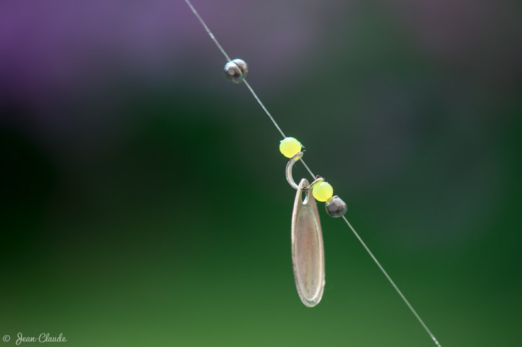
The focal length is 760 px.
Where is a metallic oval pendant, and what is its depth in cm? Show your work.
Position in the image: (307, 247)
Endpoints: (303, 178), (311, 306)
Apparent size = √((311 − 303)² + (306 − 178)²) = 128 px
Physical size ≈ 1.6 cm
Distance = focal length × physical size / apparent size = 760 × 1.6 / 128 = 9.5 cm
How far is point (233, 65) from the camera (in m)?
0.099
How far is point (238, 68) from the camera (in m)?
0.099
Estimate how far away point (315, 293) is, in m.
0.095
